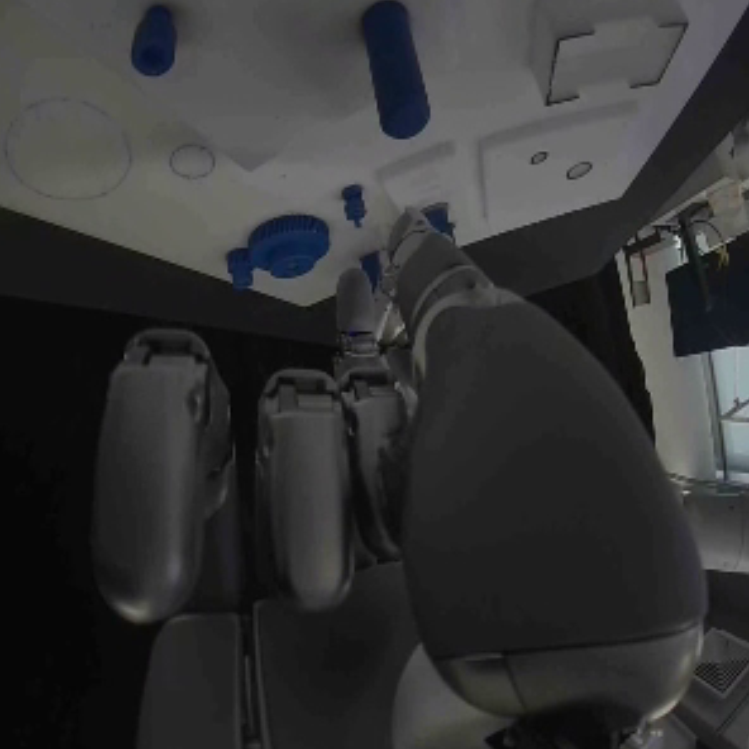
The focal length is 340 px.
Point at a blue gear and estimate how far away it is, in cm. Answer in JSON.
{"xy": [289, 246], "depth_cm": 21.7}
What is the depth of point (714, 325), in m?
1.104
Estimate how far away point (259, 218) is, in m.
0.198
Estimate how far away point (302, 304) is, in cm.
37.1
